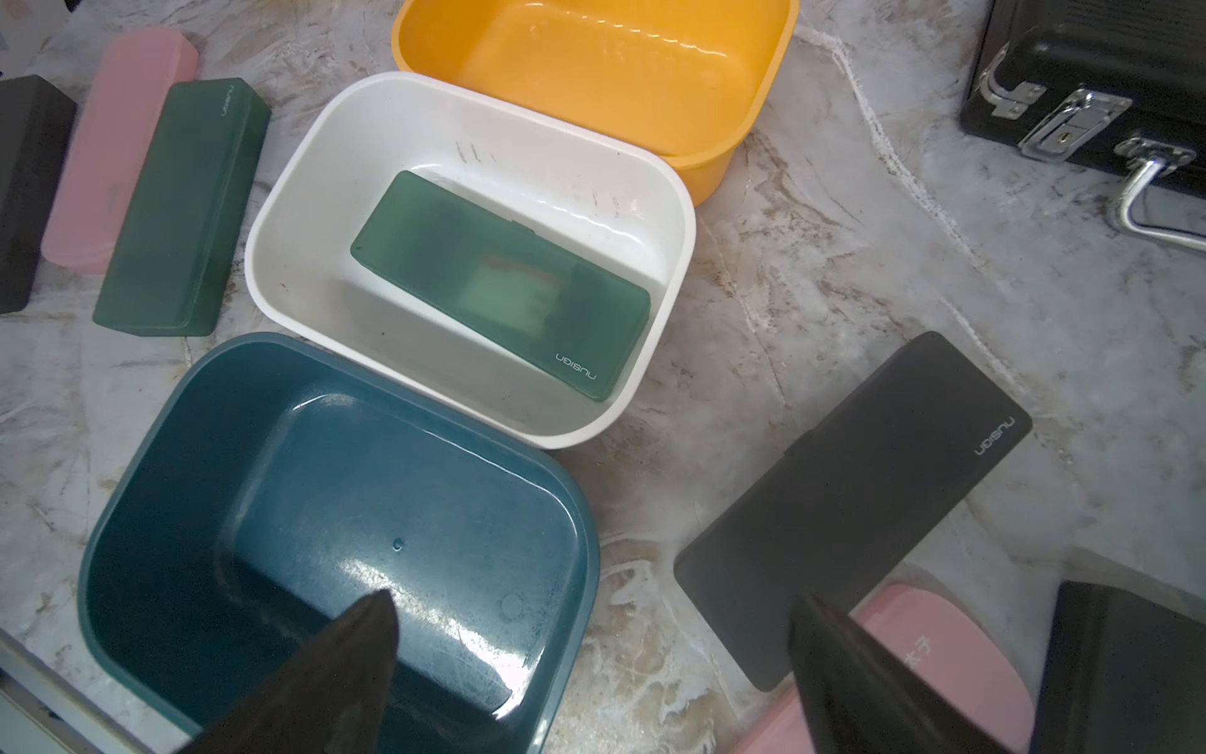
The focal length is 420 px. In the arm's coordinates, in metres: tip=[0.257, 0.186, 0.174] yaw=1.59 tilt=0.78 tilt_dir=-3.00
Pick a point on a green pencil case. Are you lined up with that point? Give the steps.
Green pencil case: pixel (559, 310)
Going straight down, the gripper lands at: (626, 555)
Error right in the image ≈ -0.038 m
Error up in the image ≈ 0.133 m
Image right, in the arm's axes = (cos(yaw), sin(yaw)) = (cos(1.59), sin(1.59)) = (-0.019, 1.000)
Image up, in the arm's axes = (-sin(yaw), cos(yaw)) = (-1.000, -0.019)
Move = error right · image right + error up · image up = -0.038 · (-0.019, 1.000) + 0.133 · (-1.000, -0.019) = (-0.132, -0.041) m
Target = tip + move = (0.257, 0.186) + (-0.132, -0.041) = (0.125, 0.145) m
Length of the move = √((-0.132)² + (-0.041)²) = 0.138 m
Lined up (within 0.02 m)? 0.138 ≥ 0.02, so no
